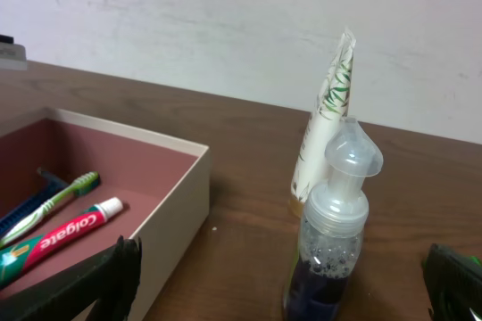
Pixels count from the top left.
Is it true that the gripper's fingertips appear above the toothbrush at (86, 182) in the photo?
No.
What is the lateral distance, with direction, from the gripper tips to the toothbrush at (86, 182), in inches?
Probably 8.4 in left.
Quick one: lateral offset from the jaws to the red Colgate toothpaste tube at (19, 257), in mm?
217 mm left to line up with the red Colgate toothpaste tube at (19, 257).
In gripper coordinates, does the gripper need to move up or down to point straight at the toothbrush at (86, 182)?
In the gripper's own frame, pointing straight at the toothbrush at (86, 182) requires the gripper to move down.
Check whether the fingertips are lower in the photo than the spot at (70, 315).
No.
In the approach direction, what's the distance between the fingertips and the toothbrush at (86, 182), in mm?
200 mm along the approach axis.
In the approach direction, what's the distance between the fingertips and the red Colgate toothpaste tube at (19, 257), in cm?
Approx. 10.8 cm.
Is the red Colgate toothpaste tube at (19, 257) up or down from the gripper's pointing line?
In the gripper frame, pointing straight at the red Colgate toothpaste tube at (19, 257) requires the gripper to move down.
